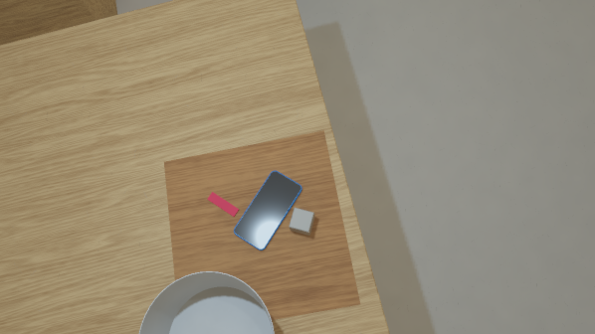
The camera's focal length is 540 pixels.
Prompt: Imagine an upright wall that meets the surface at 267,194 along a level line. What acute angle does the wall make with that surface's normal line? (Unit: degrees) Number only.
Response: 0

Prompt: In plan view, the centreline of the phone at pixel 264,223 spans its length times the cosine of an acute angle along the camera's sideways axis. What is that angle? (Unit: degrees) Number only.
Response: 58

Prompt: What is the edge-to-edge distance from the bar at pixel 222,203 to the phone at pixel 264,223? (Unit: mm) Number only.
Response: 13

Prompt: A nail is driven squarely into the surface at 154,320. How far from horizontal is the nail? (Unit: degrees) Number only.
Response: 7

